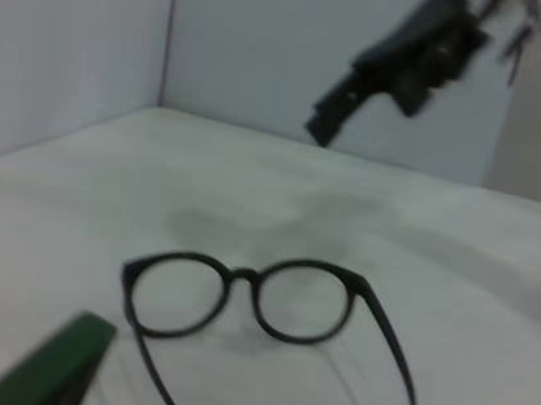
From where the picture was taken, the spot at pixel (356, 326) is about five hundred fourteen millimetres away.
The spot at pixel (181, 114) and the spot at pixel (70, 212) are three hundred fifty-one millimetres apart.
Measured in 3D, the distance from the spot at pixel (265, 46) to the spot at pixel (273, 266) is four hundred eighty-one millimetres.
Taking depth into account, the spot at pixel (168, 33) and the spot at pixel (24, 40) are two hundred seventy-six millimetres apart.
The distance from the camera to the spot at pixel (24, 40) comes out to six hundred seventy-four millimetres.
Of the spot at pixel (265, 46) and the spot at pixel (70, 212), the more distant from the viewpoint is the spot at pixel (265, 46).
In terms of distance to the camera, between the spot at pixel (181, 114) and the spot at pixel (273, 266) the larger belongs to the spot at pixel (181, 114).
